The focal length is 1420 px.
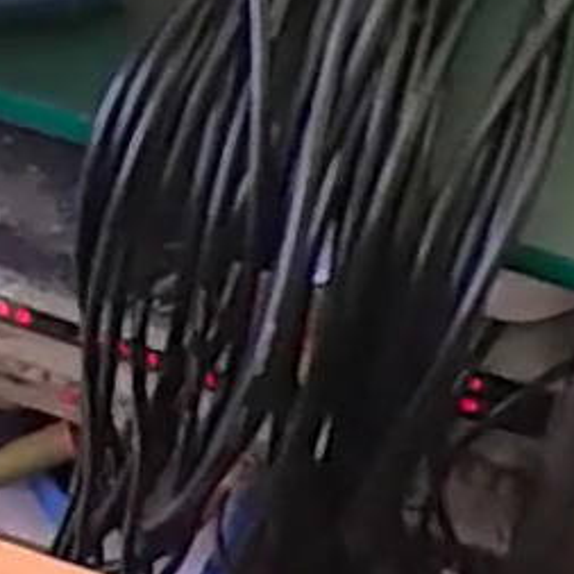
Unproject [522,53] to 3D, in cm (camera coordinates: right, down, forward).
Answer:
(9.6, -9.5, 57.3)

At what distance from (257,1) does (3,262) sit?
0.282 metres

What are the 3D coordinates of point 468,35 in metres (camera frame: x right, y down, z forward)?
(0.075, -0.105, 0.583)

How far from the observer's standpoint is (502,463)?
0.859 m

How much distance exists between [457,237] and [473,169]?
0.094ft

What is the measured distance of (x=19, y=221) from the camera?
2.605 ft

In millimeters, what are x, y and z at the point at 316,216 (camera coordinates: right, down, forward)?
(12, -29, 578)

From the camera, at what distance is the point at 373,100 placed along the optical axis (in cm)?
56.4

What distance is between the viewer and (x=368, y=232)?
0.579 meters

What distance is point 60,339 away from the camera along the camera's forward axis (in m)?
0.844

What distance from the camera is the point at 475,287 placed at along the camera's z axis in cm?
57.6

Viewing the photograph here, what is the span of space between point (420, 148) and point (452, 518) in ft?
1.282

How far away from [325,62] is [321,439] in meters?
0.190

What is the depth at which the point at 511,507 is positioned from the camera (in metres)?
0.905

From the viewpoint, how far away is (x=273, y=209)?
57.9 cm

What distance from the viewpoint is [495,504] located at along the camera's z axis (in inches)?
35.25
